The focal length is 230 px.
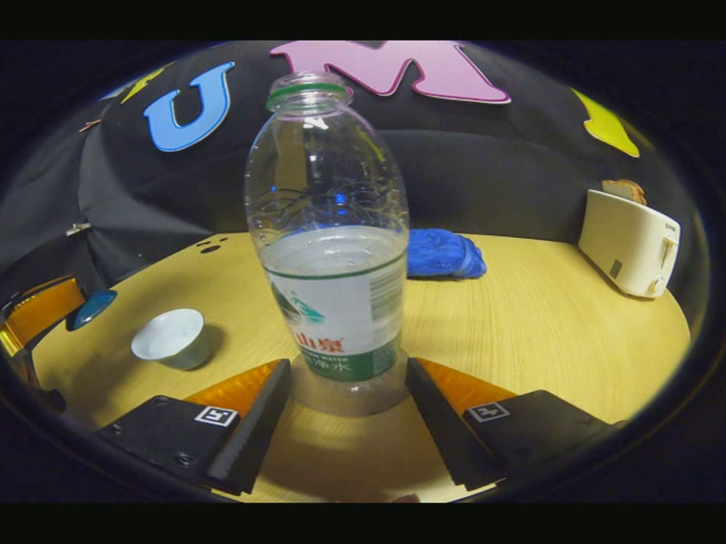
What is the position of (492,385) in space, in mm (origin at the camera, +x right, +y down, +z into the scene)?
(71, 65, 90)

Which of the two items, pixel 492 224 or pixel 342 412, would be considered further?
pixel 492 224

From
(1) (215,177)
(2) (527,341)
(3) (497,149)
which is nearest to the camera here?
(2) (527,341)

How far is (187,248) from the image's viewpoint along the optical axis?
0.514 metres

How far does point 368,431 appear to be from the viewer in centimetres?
10.5

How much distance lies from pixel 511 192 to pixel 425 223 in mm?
208

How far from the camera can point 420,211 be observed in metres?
0.420

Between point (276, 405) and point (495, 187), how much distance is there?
1.555 feet

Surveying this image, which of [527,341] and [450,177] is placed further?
[450,177]

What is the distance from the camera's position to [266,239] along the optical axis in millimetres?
83

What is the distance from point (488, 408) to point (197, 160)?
0.689m

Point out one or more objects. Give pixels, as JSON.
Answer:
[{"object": "uncapped water bottle", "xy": [330, 234]}]

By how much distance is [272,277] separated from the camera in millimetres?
92

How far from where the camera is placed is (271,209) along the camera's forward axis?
7.8 cm

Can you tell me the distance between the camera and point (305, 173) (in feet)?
0.235

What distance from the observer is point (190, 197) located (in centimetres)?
43.6

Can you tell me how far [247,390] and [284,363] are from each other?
0.138ft

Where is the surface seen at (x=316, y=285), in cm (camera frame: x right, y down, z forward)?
(-1.8, 0.6, 8.6)
